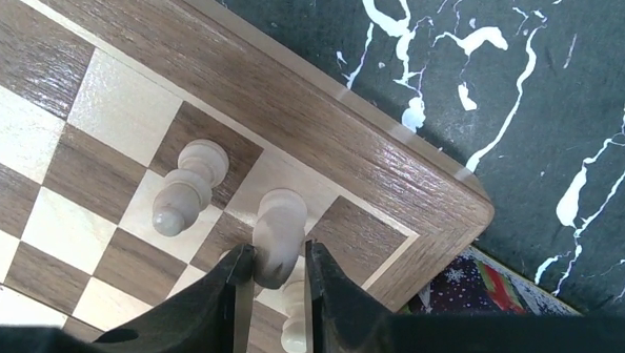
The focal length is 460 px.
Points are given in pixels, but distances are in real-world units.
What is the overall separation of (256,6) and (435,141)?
0.082 meters

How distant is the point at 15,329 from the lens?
3.3 centimetres

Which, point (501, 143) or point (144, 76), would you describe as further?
point (501, 143)

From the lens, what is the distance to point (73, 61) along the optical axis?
143mm

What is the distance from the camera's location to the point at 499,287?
0.178m

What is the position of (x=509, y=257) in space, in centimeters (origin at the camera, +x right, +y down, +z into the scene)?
(8.6, 3.6, 20.0)

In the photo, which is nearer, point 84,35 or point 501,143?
point 84,35

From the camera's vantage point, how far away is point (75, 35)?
0.457 ft

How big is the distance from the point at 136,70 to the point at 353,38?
2.87 inches

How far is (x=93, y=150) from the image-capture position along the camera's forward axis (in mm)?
157

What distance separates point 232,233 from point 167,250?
2.8 cm

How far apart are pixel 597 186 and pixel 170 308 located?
17.0 centimetres

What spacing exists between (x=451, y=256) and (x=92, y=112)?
0.137 metres

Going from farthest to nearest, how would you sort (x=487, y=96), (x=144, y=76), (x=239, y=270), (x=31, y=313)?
(x=31, y=313) → (x=487, y=96) → (x=144, y=76) → (x=239, y=270)

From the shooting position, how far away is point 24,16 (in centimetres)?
13.7

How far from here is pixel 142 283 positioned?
7.22 inches

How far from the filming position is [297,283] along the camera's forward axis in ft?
0.591

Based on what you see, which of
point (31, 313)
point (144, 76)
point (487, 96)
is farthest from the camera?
point (31, 313)

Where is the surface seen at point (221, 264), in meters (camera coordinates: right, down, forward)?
(-0.024, 0.023, 0.120)

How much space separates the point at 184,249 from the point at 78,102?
0.065 meters

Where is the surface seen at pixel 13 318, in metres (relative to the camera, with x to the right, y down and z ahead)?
(-0.135, 0.064, 0.197)

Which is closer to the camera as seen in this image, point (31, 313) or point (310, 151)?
point (310, 151)

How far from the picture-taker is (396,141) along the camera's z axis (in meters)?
0.153
